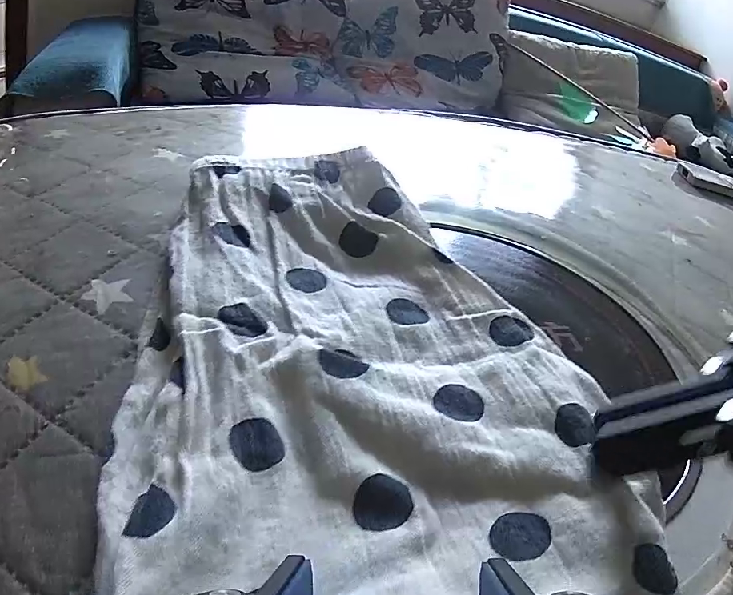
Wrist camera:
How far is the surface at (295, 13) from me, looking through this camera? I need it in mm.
about 1606 millimeters
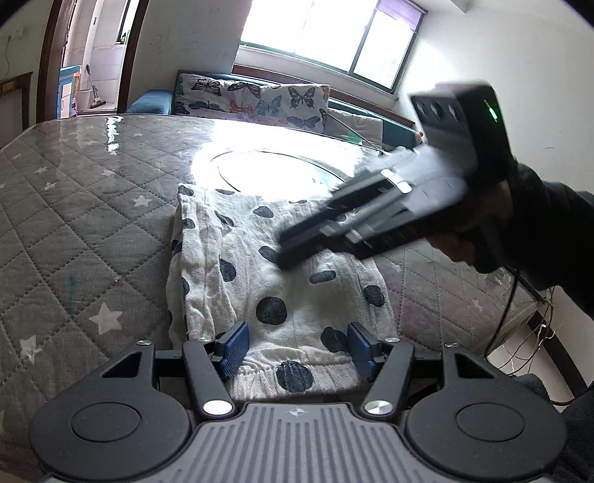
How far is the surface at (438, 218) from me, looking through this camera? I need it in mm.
about 133 millimeters
